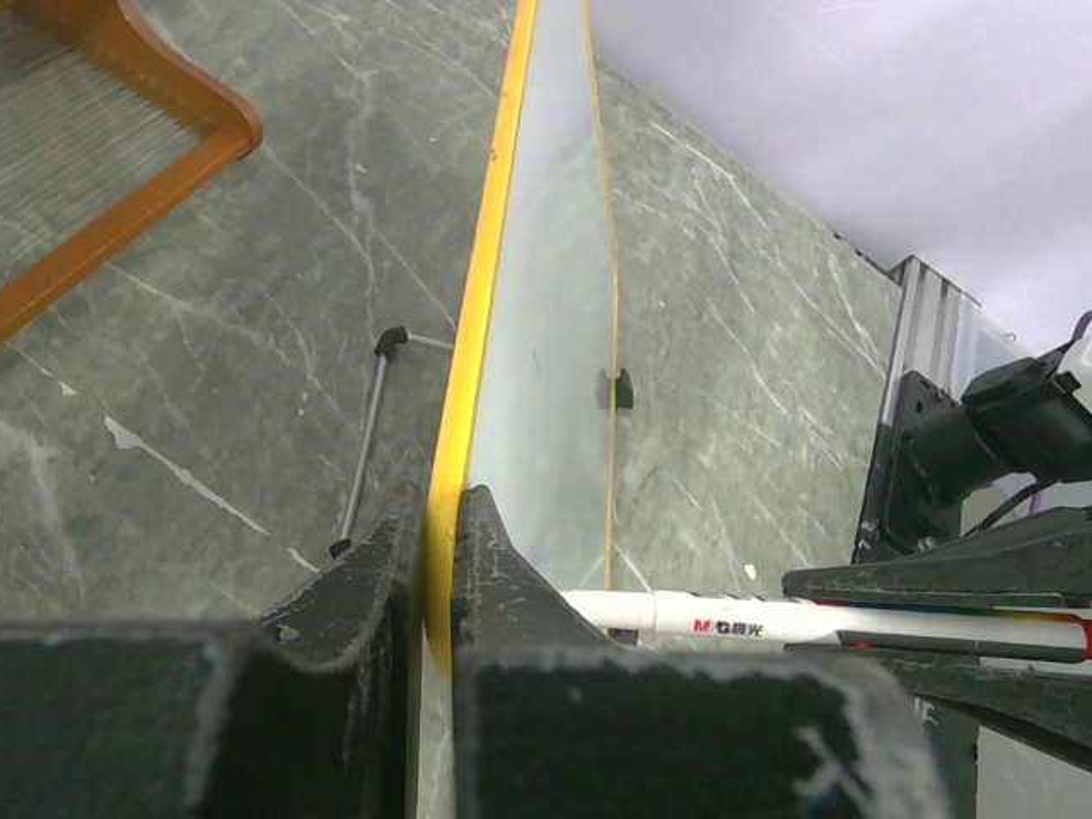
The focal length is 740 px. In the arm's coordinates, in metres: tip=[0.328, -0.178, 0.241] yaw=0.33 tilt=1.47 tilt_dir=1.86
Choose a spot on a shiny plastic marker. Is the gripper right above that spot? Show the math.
Shiny plastic marker: pixel (985, 632)
Spot straight below the gripper: (278, 711)
Offset right in the picture ~ 0.114 m
Offset up in the picture ~ -0.020 m (measured in the arm's xy plane; from this camera angle, the point appears above the landing spot)
Picture right, in the arm's axes = (cos(yaw), sin(yaw)) = (cos(0.33), sin(0.33)) = (0.946, 0.324)
Picture up, in the arm's axes = (-sin(yaw), cos(yaw)) = (-0.324, 0.946)
Move = offset right * picture right + offset up * picture up = 0.114 * (0.946, 0.324) + (-0.020) * (-0.324, 0.946) = (0.114, 0.018) m
Target = tip + move = (0.328, -0.178) + (0.114, 0.018) = (0.442, -0.160) m
Length of the move = sqrt(0.114**2 + 0.018**2) = 0.115 m
Lined up (within 0.02 m)? 0.115 >= 0.02, so no
